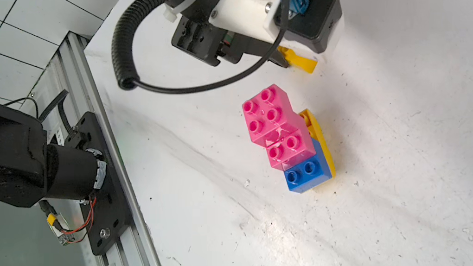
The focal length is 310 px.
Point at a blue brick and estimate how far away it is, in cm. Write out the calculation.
Position in the image: (310, 172)
Endpoints: (285, 177), (324, 157)
Apparent size = sqrt((324 - 285)^2 + (177 - 157)^2) = 44 px
Actual size ≈ 3.5 cm
Distance = focal length * actual size / apparent size = 310 * 3.5 / 44 = 24.7 cm
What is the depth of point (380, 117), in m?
0.263
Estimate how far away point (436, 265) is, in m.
0.220
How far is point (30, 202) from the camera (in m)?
0.360
